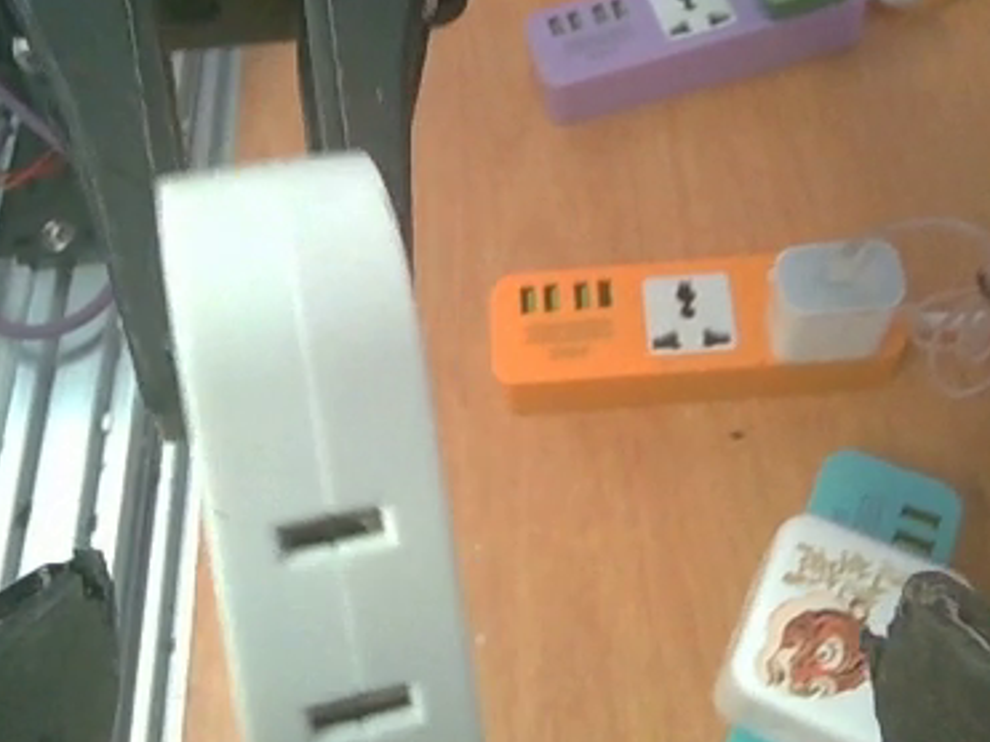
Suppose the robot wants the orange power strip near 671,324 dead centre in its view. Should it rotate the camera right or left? Right
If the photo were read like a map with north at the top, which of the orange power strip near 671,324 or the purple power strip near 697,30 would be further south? The orange power strip
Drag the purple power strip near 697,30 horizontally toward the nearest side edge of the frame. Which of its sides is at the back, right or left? Left
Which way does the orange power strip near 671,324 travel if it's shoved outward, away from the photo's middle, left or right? Right
